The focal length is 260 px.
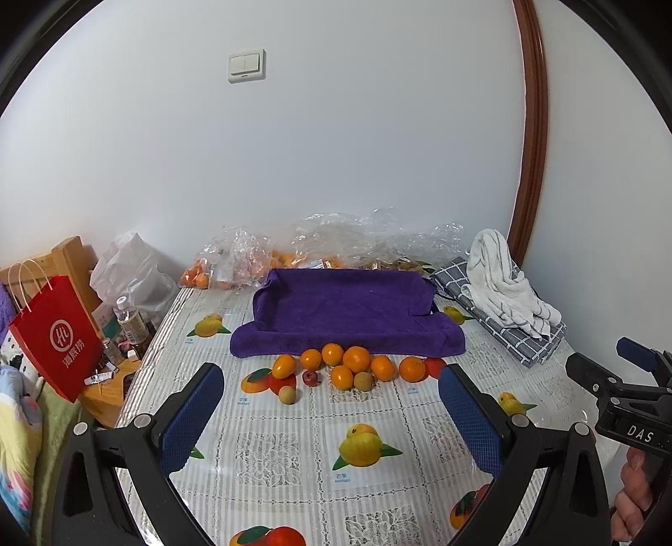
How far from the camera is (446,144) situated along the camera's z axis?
0.540 metres

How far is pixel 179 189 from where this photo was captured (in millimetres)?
557

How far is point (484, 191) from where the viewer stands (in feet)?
1.994

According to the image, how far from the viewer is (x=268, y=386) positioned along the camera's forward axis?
1.142ft

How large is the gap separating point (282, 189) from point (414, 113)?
1.257ft

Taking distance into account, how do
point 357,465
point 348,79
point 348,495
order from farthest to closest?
1. point 348,79
2. point 357,465
3. point 348,495

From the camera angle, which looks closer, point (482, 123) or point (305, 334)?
point (305, 334)

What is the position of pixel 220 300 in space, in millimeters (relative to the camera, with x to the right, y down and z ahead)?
(-237, 19, 516)

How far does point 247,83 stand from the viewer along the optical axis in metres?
0.437

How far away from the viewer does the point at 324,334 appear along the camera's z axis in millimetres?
396

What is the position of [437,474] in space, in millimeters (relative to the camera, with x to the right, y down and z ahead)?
(127, 220, 232)

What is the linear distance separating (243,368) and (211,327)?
0.408ft

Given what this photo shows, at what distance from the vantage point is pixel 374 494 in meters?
0.220

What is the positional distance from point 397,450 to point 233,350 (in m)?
0.287

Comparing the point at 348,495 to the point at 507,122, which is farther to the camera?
the point at 507,122

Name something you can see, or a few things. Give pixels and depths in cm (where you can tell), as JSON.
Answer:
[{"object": "red paper bag", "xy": [54, 337]}, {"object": "purple towel-lined tray", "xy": [349, 311], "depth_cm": 49.8}, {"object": "small red fruit", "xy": [311, 377], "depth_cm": 34.8}]

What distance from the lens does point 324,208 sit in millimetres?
620

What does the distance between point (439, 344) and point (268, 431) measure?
0.976ft
